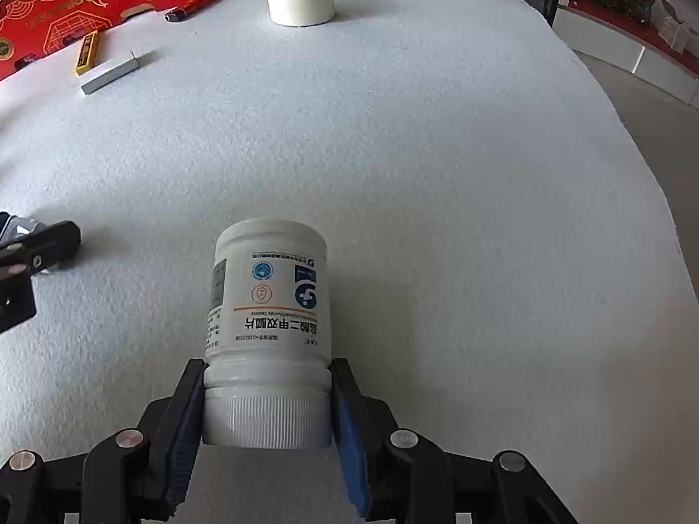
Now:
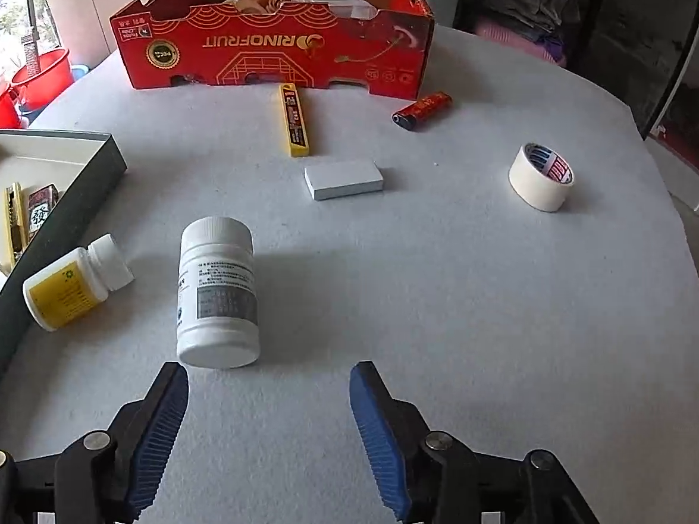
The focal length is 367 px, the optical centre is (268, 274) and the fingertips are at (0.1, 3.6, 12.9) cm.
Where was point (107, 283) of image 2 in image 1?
out of view
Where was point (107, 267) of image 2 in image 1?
out of view
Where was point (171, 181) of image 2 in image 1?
[3, 130]
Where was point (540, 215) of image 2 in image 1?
[300, 30]
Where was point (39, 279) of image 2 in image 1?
out of view
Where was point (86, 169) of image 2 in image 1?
out of view
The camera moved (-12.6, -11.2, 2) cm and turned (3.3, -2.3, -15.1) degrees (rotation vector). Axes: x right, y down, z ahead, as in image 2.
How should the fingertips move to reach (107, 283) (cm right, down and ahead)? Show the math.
Match in image 1: out of view, so can't triangulate
Depth ≈ 19.0 cm
Right of the camera ≈ -8.9 cm
Down from the camera ≈ 0.5 cm
From the fingertips = (right, down, depth) - fingertips = (-8.9, 0.5, 19.0) - (0.1, 3.6, 12.9) = (-9.0, -3.1, 6.1) cm
Between the fingers? no
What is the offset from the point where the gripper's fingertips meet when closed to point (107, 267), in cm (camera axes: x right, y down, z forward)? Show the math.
Match in image 1: out of view, so can't triangulate
Depth ≈ 18.6 cm
Right of the camera ≈ -8.7 cm
Down from the camera ≈ -0.4 cm
From the fingertips = (right, down, depth) - fingertips = (-8.7, -0.4, 18.6) - (0.1, 3.6, 12.9) = (-8.8, -4.0, 5.7) cm
Between the fingers? no
